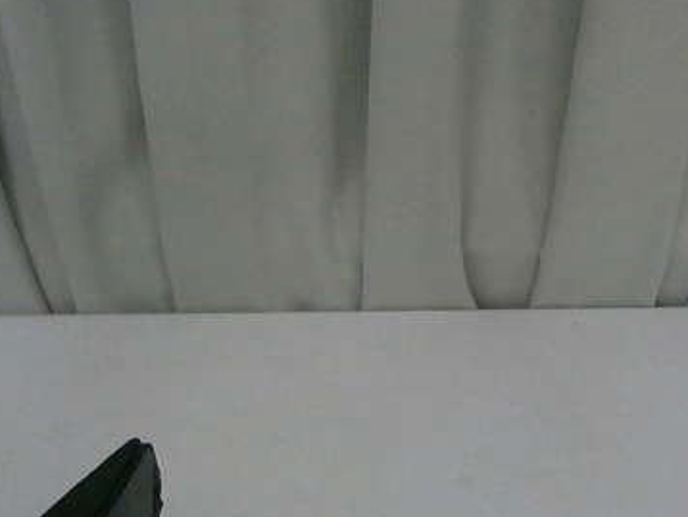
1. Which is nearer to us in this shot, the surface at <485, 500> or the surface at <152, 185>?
The surface at <485, 500>
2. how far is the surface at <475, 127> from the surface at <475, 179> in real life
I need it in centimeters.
Around 3.9 cm
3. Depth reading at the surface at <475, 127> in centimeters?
Around 50.8 cm
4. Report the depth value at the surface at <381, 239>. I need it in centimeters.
Around 55.5 cm
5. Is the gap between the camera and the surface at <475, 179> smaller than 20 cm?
Nope
